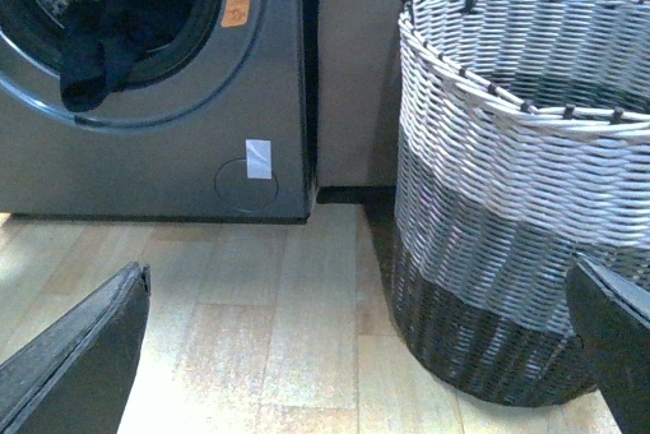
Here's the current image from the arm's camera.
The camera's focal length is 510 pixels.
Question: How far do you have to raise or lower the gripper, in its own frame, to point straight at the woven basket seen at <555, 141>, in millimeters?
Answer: down by 133 mm

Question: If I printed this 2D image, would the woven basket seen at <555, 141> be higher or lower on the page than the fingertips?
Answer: higher

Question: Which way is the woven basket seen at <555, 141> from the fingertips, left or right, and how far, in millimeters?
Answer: right by 205 mm

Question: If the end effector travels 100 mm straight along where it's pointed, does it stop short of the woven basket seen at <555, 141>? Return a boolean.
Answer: true

